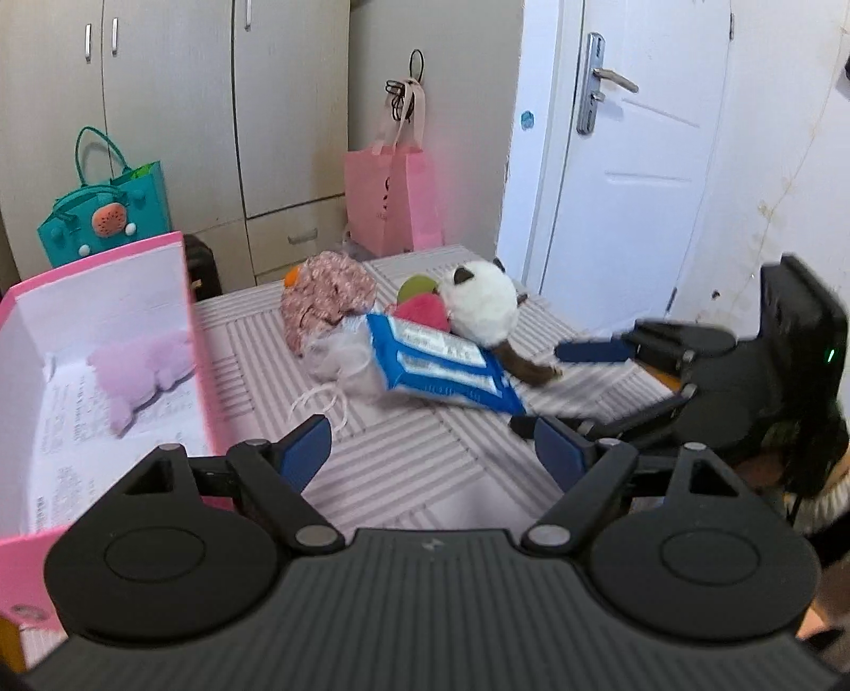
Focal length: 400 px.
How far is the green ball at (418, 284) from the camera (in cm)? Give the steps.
True size ~ 3.9 cm
Edge pixels: (398, 293), (433, 279)
Size in the image = sqrt((433 - 398)**2 + (293 - 279)**2) = 38 px
Depth = focal length * true size / size in the image = 400 * 3.9 / 38 = 41.1 cm
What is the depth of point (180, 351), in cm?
30.3
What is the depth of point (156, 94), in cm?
67.0
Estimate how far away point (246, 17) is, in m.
0.700
